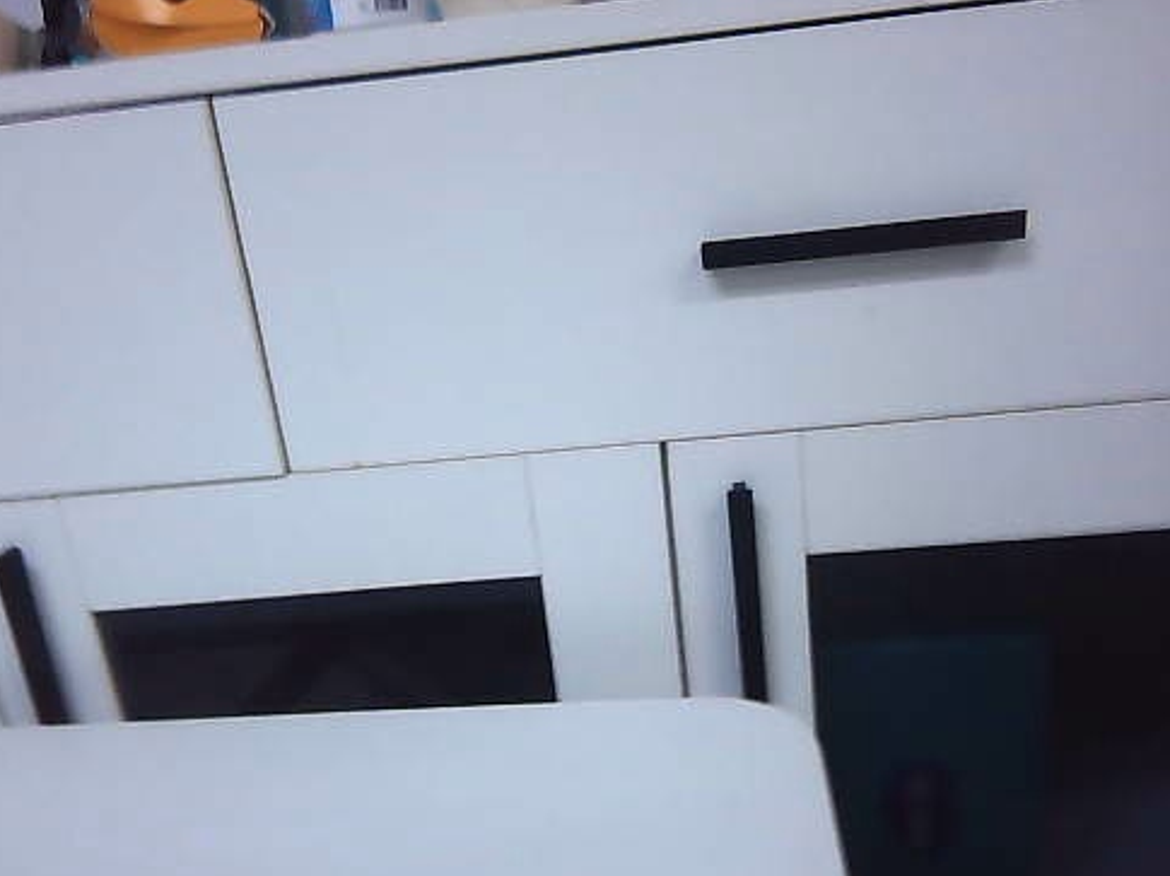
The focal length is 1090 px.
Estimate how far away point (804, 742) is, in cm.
50.4
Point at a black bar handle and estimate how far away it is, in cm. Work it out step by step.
Position in the image: (1009, 223)
Edges: (702, 256), (1026, 224)
Size in the image = sqrt((1026 - 702)^2 + (256 - 224)^2) = 326 px
Physical size: about 14.8 cm
Depth = focal length * physical size / size in the image = 1090 * 14.8 / 326 = 49.5 cm
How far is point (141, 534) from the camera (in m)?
0.60
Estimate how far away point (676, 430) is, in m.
0.56
